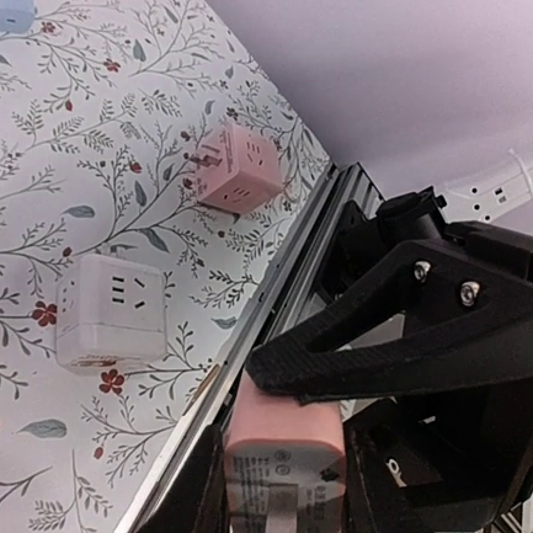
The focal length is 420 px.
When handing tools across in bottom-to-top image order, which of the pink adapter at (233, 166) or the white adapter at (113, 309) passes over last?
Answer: The pink adapter
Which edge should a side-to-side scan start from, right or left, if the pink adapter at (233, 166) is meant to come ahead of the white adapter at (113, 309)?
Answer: Right
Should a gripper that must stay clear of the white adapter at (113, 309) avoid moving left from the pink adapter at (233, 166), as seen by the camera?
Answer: Yes
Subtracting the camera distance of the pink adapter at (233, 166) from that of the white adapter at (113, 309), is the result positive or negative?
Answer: Negative
